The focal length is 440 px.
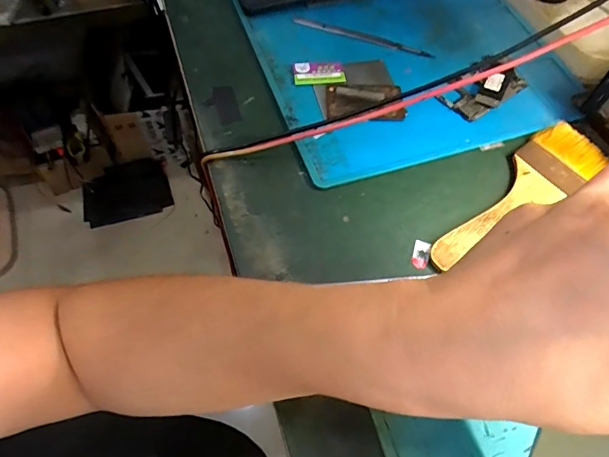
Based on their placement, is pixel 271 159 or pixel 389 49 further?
pixel 389 49

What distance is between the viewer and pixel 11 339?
0.734ft

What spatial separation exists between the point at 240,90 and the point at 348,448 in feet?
0.88

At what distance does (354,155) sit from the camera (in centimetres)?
32.6

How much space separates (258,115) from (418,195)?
0.14 m

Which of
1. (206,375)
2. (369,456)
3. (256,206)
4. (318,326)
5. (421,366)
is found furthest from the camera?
(256,206)

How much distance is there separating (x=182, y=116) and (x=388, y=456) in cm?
98.3

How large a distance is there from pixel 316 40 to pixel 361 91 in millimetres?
74

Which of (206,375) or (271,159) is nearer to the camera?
(206,375)

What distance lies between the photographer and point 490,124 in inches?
13.46

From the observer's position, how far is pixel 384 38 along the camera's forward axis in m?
0.39

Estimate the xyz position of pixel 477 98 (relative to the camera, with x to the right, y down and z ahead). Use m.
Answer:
(0.138, -0.103, 0.351)

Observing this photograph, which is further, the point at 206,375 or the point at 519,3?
the point at 519,3

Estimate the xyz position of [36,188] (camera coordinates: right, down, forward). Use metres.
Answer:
(-0.690, -0.103, 1.133)

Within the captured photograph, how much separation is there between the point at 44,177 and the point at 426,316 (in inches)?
46.83

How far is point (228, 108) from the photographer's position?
0.35 metres

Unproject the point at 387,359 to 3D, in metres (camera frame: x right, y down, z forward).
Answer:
(0.029, 0.045, 0.154)

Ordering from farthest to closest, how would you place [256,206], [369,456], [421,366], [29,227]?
[29,227], [256,206], [369,456], [421,366]

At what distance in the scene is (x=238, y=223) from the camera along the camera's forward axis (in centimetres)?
29.6

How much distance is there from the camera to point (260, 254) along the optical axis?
0.28 meters

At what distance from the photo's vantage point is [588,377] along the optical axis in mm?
134

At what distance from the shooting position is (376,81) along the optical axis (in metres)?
0.35

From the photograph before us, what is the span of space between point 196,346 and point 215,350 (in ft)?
0.04
